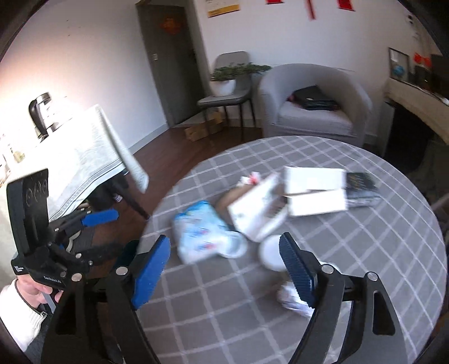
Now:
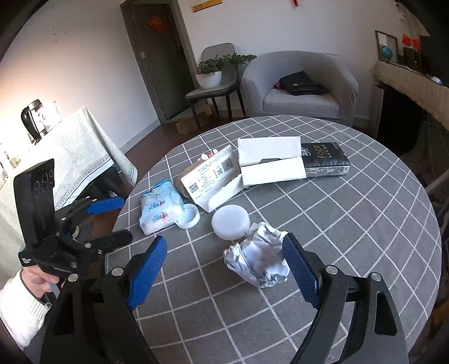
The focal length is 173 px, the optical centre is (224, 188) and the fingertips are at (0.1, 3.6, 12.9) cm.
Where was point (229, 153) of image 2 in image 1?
[275, 180]
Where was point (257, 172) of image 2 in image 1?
[304, 203]
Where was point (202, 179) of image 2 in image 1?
[249, 207]
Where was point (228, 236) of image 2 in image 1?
[278, 267]
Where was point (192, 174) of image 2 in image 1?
[240, 202]
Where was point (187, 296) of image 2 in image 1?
[237, 328]
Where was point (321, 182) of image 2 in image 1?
[355, 212]
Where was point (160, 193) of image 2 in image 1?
[201, 219]
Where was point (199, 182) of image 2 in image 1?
[246, 210]
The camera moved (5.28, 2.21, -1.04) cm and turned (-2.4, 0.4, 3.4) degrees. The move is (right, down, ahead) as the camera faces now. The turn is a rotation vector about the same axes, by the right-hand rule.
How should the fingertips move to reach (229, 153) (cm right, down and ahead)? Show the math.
In image 1: (275, 180)
Lens distortion: small
Corrected for the turn = (275, 180) rotated by (2.4, -0.4, -3.4) degrees = (273, 170)
Disparity in x = 273 - 229 = 44 px
Pixels from centre = 273 - 224 = 49 px
Depth = (focal length × move right - pixels from centre × move ahead) / disparity = (173 × 5.28 - 49 × (-1.04)) / 44 = (913.44 - (-50.96)) / 44 = 964.4 / 44 = 21.9 cm
Right of the camera ≈ 0.7 cm
Down from the camera ≈ -4.6 cm
From the fingertips = (right, down, depth) - fingertips = (0.7, -4.6, 21.9) - (0.1, 3.6, 12.9) = (0.6, -8.2, 9.0) cm
Between the fingers? no
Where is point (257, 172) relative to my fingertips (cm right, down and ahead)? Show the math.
In image 1: (304, 203)
Lens distortion: too large to triangulate
Depth by eye ≈ 19.1 cm
Right of the camera = (x - centre x) × depth / focal length = (257 - 224) × 19.1 / 173 = 3.6 cm
Down from the camera = (y - centre y) × depth / focal length = (172 - 188) × 19.1 / 173 = -1.8 cm
From the fingertips = (right, down, depth) - fingertips = (3.6, -1.8, 19.1) - (0.1, 3.6, 12.9) = (3.5, -5.4, 6.2) cm
Between the fingers? no
